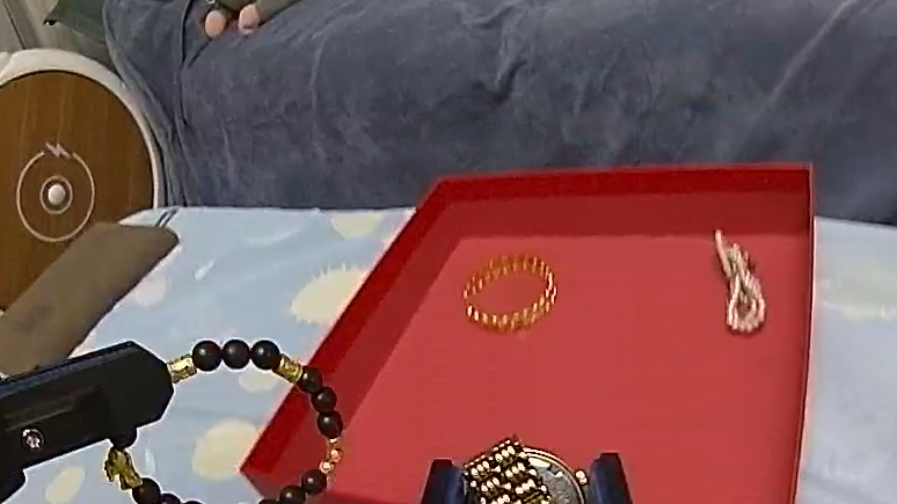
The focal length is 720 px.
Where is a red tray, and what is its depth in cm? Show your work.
Location: (640, 369)
Endpoints: (332, 329), (806, 387)
Size in the image = sqrt((806 - 332)^2 + (387 - 329)^2) = 478 px
Physical size: about 24.8 cm
Distance from the camera = focal length * physical size / size in the image = 720 * 24.8 / 478 = 37.4 cm
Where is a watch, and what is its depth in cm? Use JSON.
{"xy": [524, 494], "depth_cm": 12.1}
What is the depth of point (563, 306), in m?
0.411
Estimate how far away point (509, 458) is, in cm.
12.3
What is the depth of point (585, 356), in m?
0.377
